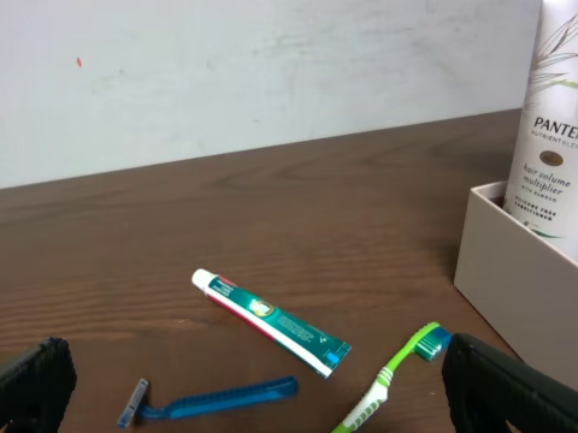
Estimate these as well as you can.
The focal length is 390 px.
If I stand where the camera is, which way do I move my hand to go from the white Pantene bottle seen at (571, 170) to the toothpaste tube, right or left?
left

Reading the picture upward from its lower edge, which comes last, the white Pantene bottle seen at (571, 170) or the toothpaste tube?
the white Pantene bottle

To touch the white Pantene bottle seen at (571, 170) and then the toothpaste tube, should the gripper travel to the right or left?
left

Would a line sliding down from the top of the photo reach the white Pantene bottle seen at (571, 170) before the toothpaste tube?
yes

